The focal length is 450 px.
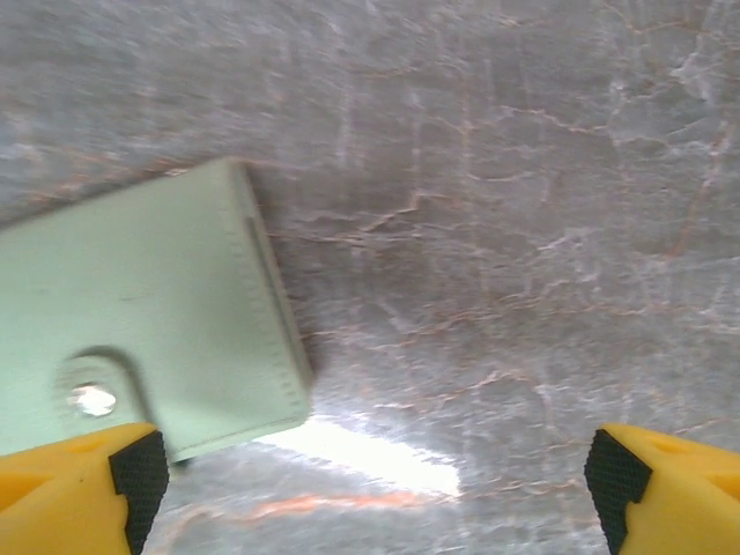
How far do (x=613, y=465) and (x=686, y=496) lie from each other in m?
0.019

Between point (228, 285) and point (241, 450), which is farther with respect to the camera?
point (241, 450)

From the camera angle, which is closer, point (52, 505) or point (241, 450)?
point (52, 505)

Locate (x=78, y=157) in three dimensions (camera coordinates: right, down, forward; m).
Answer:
(-0.088, -0.034, 0.133)

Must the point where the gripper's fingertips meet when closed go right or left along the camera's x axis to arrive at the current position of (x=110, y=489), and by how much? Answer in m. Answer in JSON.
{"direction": "left", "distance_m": 0.045}

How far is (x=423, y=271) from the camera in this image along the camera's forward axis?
0.135 m

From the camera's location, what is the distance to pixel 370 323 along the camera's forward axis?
13.7 cm

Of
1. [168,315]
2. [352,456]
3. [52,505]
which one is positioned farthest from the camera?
[352,456]

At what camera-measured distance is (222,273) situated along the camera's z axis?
0.120 meters

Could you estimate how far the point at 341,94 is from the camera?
0.129 m

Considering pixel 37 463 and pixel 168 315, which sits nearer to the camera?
pixel 37 463

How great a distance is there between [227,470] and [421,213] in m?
0.102

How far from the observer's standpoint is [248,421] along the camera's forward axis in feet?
0.405

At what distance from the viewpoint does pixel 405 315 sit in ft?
0.449

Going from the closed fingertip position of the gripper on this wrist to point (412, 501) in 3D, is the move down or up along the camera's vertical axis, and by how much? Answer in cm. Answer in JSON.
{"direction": "down", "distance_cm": 3.8}

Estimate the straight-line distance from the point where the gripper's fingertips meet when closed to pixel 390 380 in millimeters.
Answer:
47

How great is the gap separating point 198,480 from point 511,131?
5.73 inches

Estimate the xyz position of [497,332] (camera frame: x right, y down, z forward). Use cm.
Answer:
(3.7, 1.8, 13.7)

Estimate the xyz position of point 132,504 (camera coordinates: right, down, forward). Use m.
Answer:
(-0.045, 0.042, 0.082)

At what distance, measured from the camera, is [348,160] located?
0.131 meters

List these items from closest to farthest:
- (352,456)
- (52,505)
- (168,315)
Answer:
(52,505) → (168,315) → (352,456)

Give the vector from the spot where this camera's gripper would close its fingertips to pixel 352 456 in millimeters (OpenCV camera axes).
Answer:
(-8, 23, 50)

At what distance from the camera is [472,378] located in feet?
0.456

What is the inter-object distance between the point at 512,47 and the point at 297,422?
121 millimetres

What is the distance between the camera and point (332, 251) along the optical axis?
135 mm

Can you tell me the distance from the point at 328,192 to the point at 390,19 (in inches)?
2.02
